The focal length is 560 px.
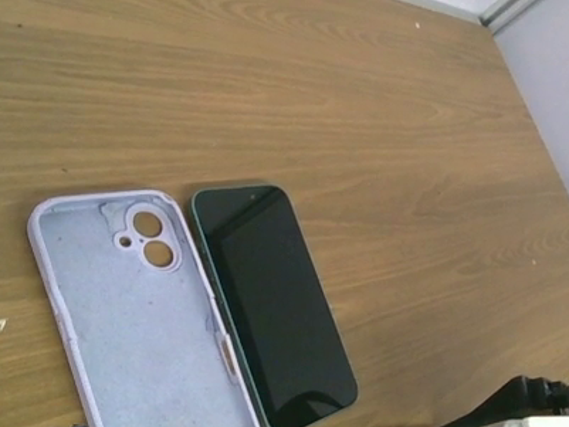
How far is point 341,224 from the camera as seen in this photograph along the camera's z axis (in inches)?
15.63

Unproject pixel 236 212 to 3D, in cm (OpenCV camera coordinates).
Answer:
(-2.8, 0.0, 33.6)

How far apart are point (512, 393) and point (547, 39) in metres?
0.569

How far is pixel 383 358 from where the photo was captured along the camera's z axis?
364mm

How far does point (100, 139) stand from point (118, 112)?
0.024m

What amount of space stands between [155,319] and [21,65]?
0.492 feet

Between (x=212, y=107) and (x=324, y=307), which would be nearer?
(x=324, y=307)

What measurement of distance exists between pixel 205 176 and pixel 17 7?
0.132m

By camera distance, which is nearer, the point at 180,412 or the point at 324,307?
the point at 180,412

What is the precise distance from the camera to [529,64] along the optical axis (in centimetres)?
73.8

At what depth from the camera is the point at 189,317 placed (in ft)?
0.965

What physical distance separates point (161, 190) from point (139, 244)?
39 millimetres

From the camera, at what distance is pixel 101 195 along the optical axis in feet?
0.958

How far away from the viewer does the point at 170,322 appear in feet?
0.942

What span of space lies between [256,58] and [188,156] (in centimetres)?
11.6

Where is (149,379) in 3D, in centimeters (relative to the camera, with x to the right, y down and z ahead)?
(-6.4, 8.0, 26.8)

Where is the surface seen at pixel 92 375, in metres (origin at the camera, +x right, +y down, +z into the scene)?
(-0.086, 0.073, 0.255)

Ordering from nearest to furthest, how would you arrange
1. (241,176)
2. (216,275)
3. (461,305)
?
(216,275)
(241,176)
(461,305)

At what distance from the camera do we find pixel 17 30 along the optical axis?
31.9cm

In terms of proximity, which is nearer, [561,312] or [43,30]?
[43,30]

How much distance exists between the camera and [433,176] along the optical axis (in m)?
0.495

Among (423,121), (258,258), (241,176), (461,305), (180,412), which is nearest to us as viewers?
(180,412)

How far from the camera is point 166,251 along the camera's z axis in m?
0.308
